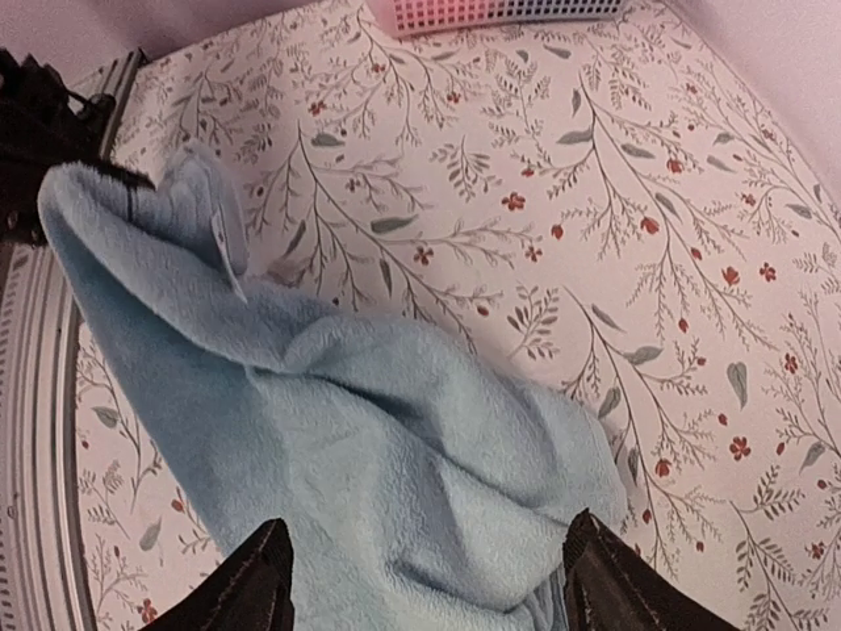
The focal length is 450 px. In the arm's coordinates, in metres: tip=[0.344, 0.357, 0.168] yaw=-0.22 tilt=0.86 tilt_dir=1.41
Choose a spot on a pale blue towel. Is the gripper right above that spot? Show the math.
Pale blue towel: at (427, 476)
Spot straight below the gripper: (446, 519)
Offset right in the picture ≈ -0.009 m
Offset up in the picture ≈ 0.022 m
Picture right, in the arm's axes = (cos(yaw), sin(yaw)) = (cos(-0.22), sin(-0.22)) = (0.976, -0.218)
Picture up, in the arm's axes = (-sin(yaw), cos(yaw)) = (0.218, 0.976)
Move = offset right * picture right + offset up * picture up = -0.009 * (0.976, -0.218) + 0.022 * (0.218, 0.976) = (-0.004, 0.023) m
Target = tip + move = (0.344, 0.357) + (-0.004, 0.023) = (0.340, 0.380) m
Length of the move = sqrt((-0.004)^2 + 0.023^2) = 0.023 m
Lined up (within 0.02 m)? 0.023 >= 0.02, so no
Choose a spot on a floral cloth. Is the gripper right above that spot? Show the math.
Floral cloth: at (576, 196)
Spot straight below the gripper: (446, 519)
Offset right in the picture ≈ 0.106 m
Offset up in the picture ≈ 0.215 m
Picture right, in the arm's axes = (cos(yaw), sin(yaw)) = (cos(-0.22), sin(-0.22)) = (0.976, -0.218)
Picture up, in the arm's axes = (-sin(yaw), cos(yaw)) = (0.218, 0.976)
Move = offset right * picture right + offset up * picture up = 0.106 * (0.976, -0.218) + 0.215 * (0.218, 0.976) = (0.150, 0.187) m
Target = tip + move = (0.344, 0.357) + (0.150, 0.187) = (0.494, 0.544) m
Length of the move = sqrt(0.150^2 + 0.187^2) = 0.240 m
Lined up (within 0.02 m)? 0.240 >= 0.02, so no
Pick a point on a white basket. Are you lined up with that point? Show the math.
White basket: at (401, 19)
Spot straight below the gripper: (446, 519)
Offset right in the picture ≈ -0.024 m
Offset up in the picture ≈ 0.430 m
Picture right, in the arm's axes = (cos(yaw), sin(yaw)) = (cos(-0.22), sin(-0.22)) = (0.976, -0.218)
Picture up, in the arm's axes = (-sin(yaw), cos(yaw)) = (0.218, 0.976)
Move = offset right * picture right + offset up * picture up = -0.024 * (0.976, -0.218) + 0.430 * (0.218, 0.976) = (0.070, 0.425) m
Target = tip + move = (0.344, 0.357) + (0.070, 0.425) = (0.414, 0.782) m
Length of the move = sqrt(0.070^2 + 0.425^2) = 0.431 m
Lined up (within 0.02 m)? 0.431 >= 0.02, so no
